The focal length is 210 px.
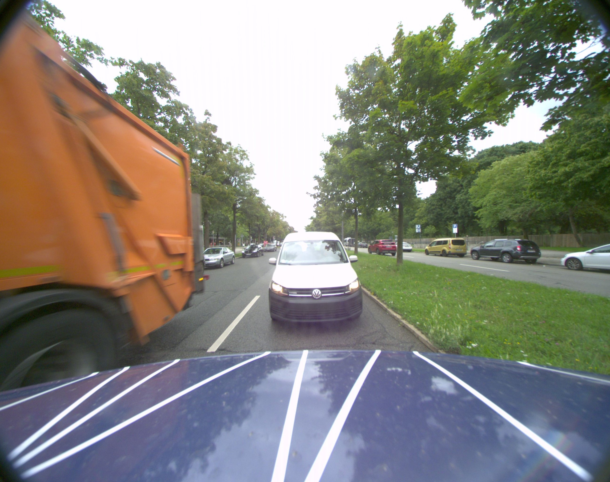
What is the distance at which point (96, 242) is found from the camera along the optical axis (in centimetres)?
198

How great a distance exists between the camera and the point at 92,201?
6.50 ft

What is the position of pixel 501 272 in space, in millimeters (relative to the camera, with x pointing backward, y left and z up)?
(-10620, -9679, -1440)

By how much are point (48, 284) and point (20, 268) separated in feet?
0.69

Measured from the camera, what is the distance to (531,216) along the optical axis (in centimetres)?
2953

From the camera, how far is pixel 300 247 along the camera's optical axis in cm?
507

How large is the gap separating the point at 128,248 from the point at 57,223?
2.86ft

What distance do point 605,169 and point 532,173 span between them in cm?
354

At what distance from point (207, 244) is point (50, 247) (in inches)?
714

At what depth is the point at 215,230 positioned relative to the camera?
54.1 metres

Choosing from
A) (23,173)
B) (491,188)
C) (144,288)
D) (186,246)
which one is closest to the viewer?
(23,173)

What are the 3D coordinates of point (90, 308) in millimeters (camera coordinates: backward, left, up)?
(-2012, 2031, -613)

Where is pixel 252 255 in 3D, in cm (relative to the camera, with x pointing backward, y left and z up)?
(-2371, 591, -130)

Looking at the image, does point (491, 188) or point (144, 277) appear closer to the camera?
point (144, 277)

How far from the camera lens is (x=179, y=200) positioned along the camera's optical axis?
11.9 feet

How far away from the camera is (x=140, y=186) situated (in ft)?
9.14

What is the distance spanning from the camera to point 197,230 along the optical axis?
12.7 ft

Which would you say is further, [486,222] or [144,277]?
[486,222]

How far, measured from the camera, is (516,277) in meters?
9.27

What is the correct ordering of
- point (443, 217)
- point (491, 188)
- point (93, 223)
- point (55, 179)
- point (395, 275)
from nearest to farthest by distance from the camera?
point (55, 179), point (93, 223), point (395, 275), point (491, 188), point (443, 217)

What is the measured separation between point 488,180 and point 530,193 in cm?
1872

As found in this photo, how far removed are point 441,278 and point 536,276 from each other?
17.4 ft
